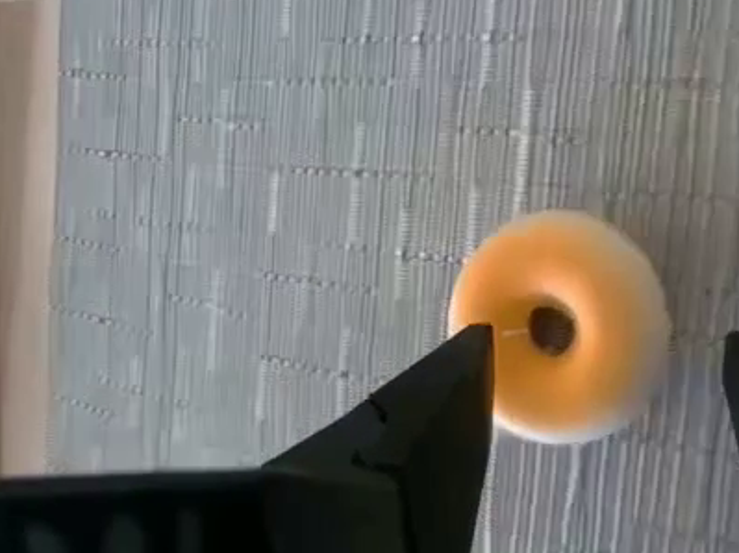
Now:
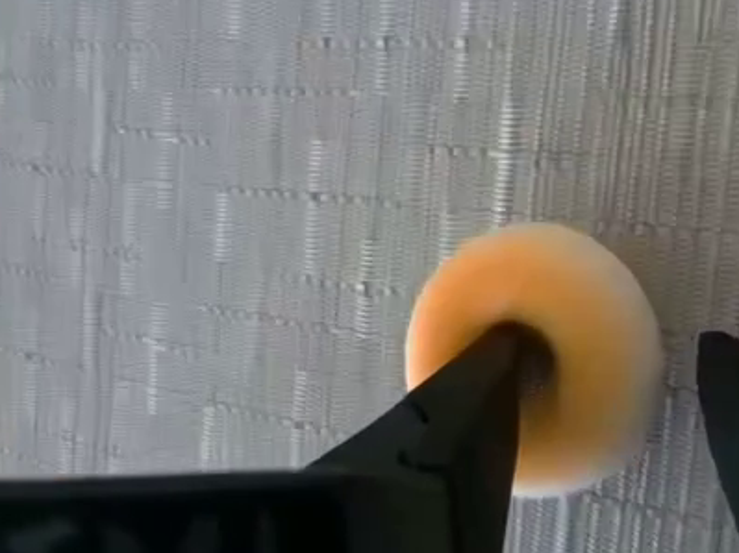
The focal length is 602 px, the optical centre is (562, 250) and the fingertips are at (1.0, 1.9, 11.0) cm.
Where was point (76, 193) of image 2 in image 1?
[144, 174]
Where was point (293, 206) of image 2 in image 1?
[339, 182]
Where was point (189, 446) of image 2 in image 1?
[247, 396]
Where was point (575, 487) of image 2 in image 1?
[586, 436]
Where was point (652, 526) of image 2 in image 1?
[656, 459]
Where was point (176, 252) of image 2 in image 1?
[234, 225]
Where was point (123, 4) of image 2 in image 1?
[186, 8]
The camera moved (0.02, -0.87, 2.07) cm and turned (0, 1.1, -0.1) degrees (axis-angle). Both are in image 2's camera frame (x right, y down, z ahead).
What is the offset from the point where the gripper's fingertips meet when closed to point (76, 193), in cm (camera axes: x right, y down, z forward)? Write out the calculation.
Same point in image 1: (144, 174)
Lens distortion: small
Corrected for the turn = (144, 174) rotated by (0, -1.1, 0.1) degrees = (127, 172)
Parallax in x = 127 - 76 = 51 px
Pixels from centre = 127 - 562 = -435 px
Depth = (focal length × move right - pixels from centre × move ahead) / parallax = (602 × 0.02 - (-435) × 2.07) / 51 = (12.04 - (-900.45)) / 51 = 912.49 / 51 = 17.9 cm
Right of the camera ≈ -14.7 cm
Down from the camera ≈ -1.7 cm
From the fingertips = (right, down, depth) - fingertips = (-14.7, -1.7, 17.9) - (1.0, 1.9, 11.0) = (-15.7, -3.6, 6.9) cm
If I closed now, would that point be between the fingertips? no
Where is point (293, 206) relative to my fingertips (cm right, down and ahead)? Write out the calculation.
Same point in image 1: (339, 182)
Lens distortion: small
Corrected for the turn = (339, 182) rotated by (0, -1.1, 0.1) degrees = (326, 181)
Parallax in x = 326 - 293 = 33 px
Pixels from centre = 326 - 562 = -236 px
Depth = (focal length × move right - pixels from centre × move ahead) / parallax = (602 × 0.02 - (-236) × 2.07) / 33 = (12.04 - (-488.52)) / 33 = 500.56 / 33 = 15.2 cm
Right of the camera = (x - centre x) × depth / focal length = (293 - 562) × 15.2 / 602 = -6.8 cm
Down from the camera = (y - centre y) × depth / focal length = (206 - 250) × 15.2 / 602 = -1.1 cm
From the fingertips = (right, down, depth) - fingertips = (-6.8, -1.1, 15.2) - (1.0, 1.9, 11.0) = (-7.8, -3.0, 4.2) cm
If I closed now, would that point be between the fingertips? no
